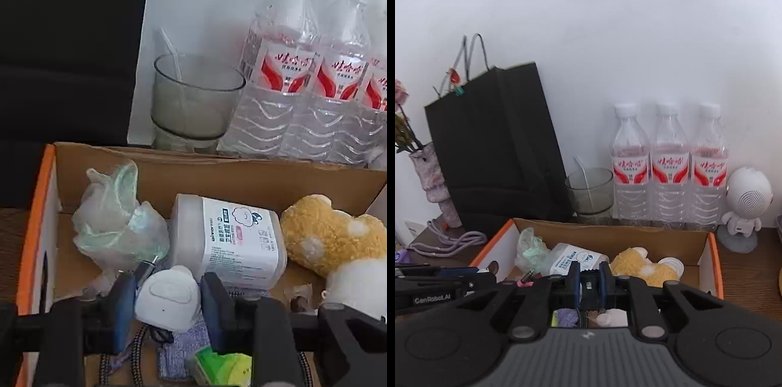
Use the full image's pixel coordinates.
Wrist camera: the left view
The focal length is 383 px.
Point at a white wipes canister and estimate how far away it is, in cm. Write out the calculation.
Pixel: (227, 239)
Endpoints: (169, 235), (286, 259)
Apparent size = √((286 - 169)² + (259 - 235)²) = 119 px
Physical size ≈ 8.6 cm
Depth = focal length · physical size / apparent size = 383 · 8.6 / 119 = 27.7 cm
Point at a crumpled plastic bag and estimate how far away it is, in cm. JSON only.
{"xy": [119, 221], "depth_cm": 25.2}
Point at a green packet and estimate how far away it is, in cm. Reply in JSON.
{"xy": [224, 366], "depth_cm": 20.1}
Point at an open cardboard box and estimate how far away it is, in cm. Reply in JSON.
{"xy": [212, 164], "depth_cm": 30.0}
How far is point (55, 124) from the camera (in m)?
0.274
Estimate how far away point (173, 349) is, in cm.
22.7
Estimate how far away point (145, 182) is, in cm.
29.7
